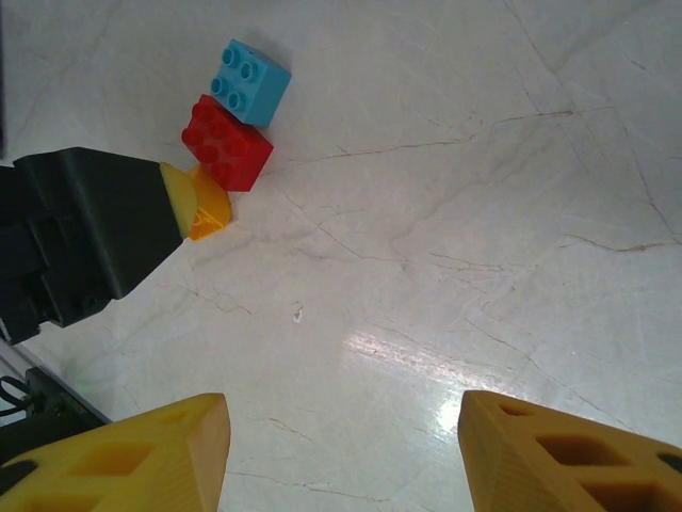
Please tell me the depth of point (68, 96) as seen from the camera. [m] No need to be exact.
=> about 0.36 meters
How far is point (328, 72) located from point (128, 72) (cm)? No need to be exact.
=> about 18 centimeters
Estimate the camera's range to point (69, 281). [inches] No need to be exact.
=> about 6 inches
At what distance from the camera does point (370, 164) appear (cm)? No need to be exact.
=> about 20 centimeters
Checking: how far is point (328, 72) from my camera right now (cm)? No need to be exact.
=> about 21 centimeters
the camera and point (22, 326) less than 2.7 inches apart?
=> no
